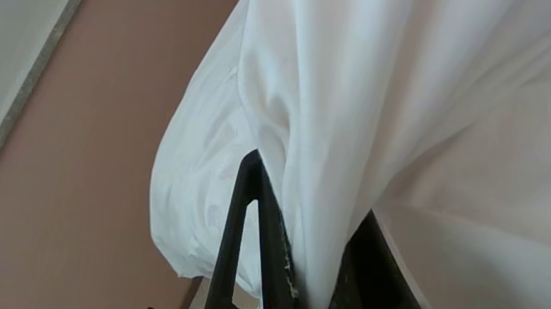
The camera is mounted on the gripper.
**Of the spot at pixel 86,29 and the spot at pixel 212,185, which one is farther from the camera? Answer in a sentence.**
Between the spot at pixel 86,29 and the spot at pixel 212,185, the one that lies farther from the camera is the spot at pixel 86,29.

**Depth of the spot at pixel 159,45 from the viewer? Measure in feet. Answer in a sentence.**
In this image, the depth of the spot at pixel 159,45 is roughly 5.7 ft.

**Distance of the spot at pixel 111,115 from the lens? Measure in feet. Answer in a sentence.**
From the lens, the spot at pixel 111,115 is about 5.4 ft away.

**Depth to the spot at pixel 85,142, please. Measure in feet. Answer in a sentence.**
Looking through the camera, the spot at pixel 85,142 is about 5.3 ft away.

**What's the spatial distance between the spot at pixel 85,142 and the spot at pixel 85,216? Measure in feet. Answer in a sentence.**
The spot at pixel 85,142 and the spot at pixel 85,216 are 0.9 ft apart.

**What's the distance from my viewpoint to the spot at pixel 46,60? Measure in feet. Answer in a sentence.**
The spot at pixel 46,60 appears at a camera distance of 5.1 ft.

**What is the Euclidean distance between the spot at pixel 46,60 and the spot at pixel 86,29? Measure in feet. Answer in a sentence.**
A string stretched from the spot at pixel 46,60 to the spot at pixel 86,29 would measure 0.6 ft.

